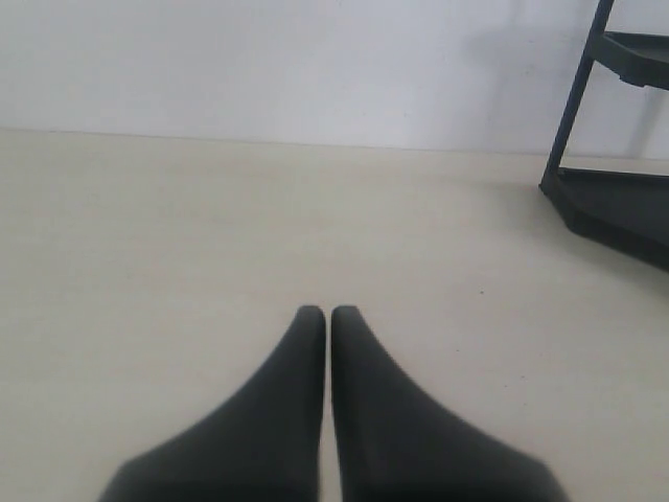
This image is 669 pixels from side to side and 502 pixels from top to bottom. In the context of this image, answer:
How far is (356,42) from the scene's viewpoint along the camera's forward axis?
62.2 centimetres

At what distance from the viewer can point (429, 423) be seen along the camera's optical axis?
0.067 m

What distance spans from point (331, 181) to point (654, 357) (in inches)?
14.19

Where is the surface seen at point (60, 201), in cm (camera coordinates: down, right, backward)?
(-2.7, -28.0, -53.4)

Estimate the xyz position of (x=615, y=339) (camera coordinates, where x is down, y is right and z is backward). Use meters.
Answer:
(0.086, 0.219, -0.402)

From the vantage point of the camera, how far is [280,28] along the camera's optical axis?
0.612 m

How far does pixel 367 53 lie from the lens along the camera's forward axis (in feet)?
2.065

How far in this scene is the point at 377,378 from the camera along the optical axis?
8.1 centimetres

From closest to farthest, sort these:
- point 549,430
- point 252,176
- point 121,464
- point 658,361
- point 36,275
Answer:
point 121,464, point 549,430, point 658,361, point 36,275, point 252,176

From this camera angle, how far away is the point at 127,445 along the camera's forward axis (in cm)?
30.6

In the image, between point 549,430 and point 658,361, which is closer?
point 549,430

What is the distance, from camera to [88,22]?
608mm

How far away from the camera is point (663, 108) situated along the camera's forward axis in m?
0.671

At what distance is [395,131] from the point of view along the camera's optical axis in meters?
0.684

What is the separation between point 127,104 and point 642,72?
57.0cm

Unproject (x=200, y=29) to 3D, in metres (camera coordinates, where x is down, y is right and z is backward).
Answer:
(-0.233, -0.156, -0.611)

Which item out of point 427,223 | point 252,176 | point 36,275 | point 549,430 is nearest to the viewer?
point 549,430

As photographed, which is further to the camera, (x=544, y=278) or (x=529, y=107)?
(x=529, y=107)

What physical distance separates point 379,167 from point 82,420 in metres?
0.436

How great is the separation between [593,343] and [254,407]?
0.392m

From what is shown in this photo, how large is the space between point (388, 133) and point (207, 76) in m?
0.242

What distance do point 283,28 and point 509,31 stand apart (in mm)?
267

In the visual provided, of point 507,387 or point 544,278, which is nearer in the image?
point 507,387
